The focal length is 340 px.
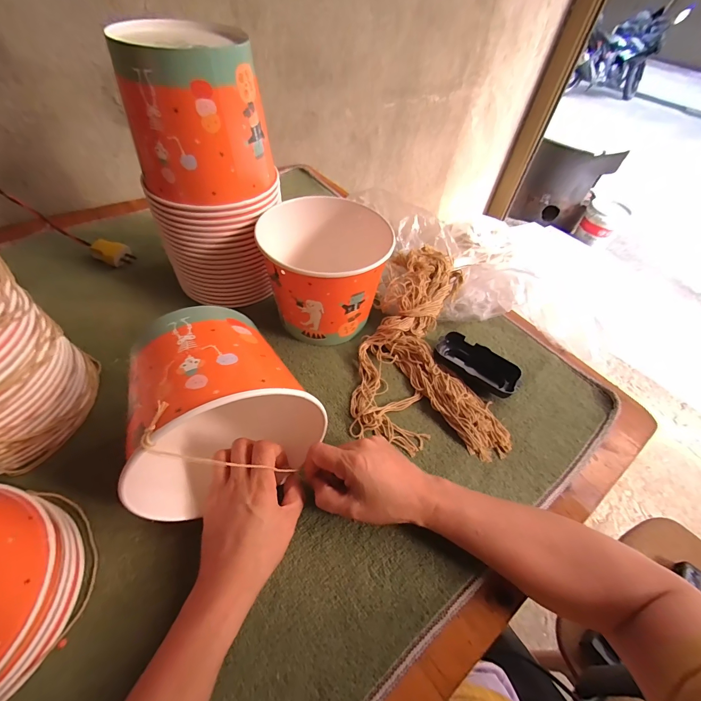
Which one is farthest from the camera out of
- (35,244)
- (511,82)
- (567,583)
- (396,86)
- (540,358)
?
(511,82)

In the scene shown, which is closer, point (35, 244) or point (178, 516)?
point (178, 516)

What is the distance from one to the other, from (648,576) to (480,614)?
0.142 metres

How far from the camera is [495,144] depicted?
127.9 centimetres

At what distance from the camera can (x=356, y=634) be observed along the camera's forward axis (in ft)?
0.925

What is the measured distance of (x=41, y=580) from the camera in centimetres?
25.2

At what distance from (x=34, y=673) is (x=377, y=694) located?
0.853 feet

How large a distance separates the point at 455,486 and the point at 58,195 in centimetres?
79.0

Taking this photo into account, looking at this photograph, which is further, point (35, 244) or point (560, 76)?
point (560, 76)

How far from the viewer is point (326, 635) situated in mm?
280

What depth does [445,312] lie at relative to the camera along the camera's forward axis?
1.667 ft

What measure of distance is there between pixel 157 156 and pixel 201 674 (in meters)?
0.451

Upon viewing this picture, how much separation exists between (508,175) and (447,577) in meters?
1.525

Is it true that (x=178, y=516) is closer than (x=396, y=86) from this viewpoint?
Yes

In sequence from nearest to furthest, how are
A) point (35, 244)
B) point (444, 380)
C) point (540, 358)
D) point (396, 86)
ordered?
point (444, 380) → point (540, 358) → point (35, 244) → point (396, 86)

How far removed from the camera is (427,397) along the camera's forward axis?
42.3 cm

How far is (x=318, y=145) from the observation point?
2.750 ft

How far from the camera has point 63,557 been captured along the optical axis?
0.275m

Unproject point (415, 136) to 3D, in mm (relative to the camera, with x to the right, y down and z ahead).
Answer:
(191, -628, 1009)

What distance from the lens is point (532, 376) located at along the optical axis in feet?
1.502

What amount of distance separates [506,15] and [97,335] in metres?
1.268

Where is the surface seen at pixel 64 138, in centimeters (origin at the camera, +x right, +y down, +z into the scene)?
(-46.9, -34.8, 56.3)

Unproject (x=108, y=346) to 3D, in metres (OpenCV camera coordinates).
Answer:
(-0.314, -0.005, 0.442)
